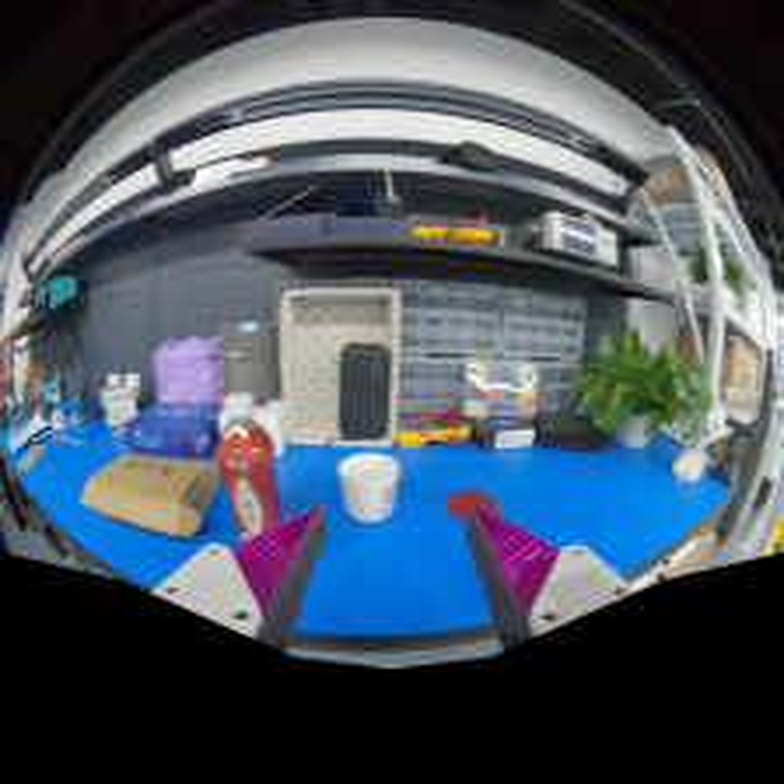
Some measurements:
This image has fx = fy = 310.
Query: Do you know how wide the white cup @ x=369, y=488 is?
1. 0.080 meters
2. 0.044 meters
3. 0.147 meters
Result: 1
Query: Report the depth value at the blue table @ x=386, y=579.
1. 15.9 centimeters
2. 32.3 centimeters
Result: 2
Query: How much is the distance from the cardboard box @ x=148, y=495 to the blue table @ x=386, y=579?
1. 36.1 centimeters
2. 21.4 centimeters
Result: 1
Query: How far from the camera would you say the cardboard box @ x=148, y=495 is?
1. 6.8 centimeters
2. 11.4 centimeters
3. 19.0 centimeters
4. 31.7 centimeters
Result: 4
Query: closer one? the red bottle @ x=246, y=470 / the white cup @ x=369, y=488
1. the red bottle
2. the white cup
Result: 1
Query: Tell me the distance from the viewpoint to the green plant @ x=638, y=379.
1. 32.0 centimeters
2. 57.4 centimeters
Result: 2
